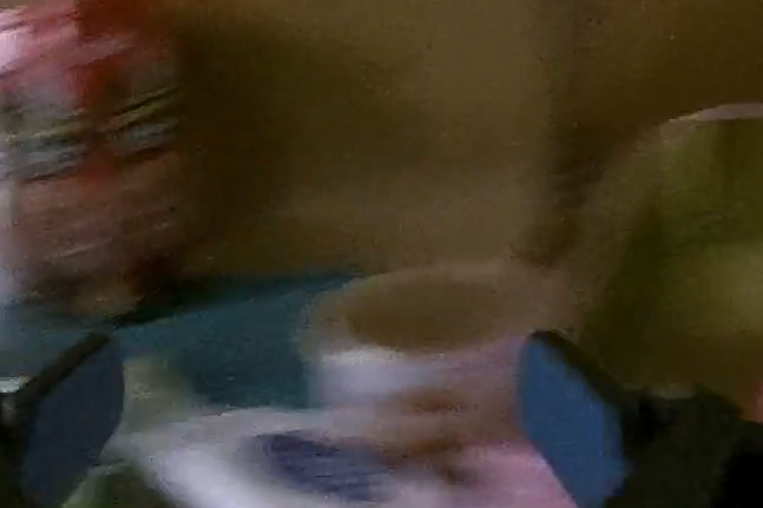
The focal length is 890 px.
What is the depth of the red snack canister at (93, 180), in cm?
49.1
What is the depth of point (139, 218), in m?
0.493
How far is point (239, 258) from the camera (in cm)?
57.3
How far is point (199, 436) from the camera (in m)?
0.297
